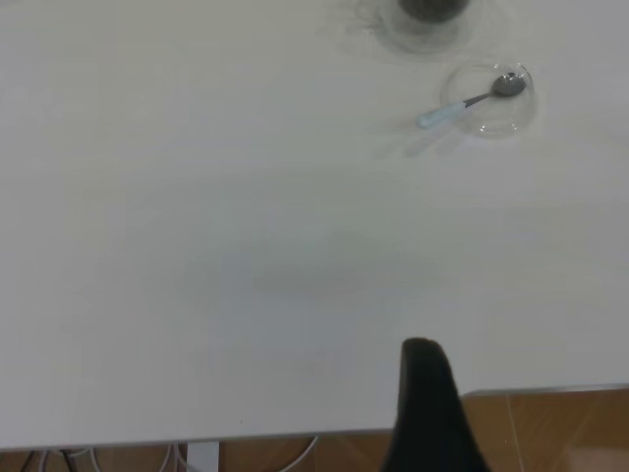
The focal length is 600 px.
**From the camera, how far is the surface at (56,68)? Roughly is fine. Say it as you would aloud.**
Fifty-nine centimetres

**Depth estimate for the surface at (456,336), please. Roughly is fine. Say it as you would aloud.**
Forty-eight centimetres

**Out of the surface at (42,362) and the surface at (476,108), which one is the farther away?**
The surface at (476,108)

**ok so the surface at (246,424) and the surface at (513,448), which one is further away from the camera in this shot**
The surface at (513,448)

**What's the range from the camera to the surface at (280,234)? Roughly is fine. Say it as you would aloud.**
Fifty-one centimetres

